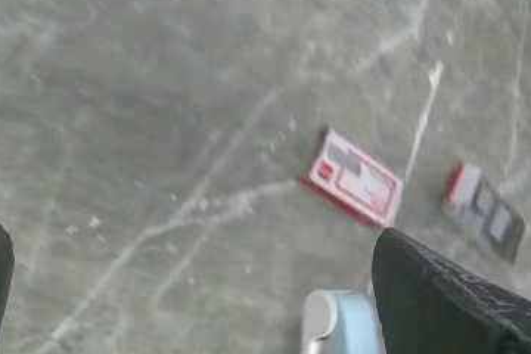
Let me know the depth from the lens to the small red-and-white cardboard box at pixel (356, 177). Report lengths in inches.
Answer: 16.3
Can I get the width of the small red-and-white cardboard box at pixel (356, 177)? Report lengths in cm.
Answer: 3.9
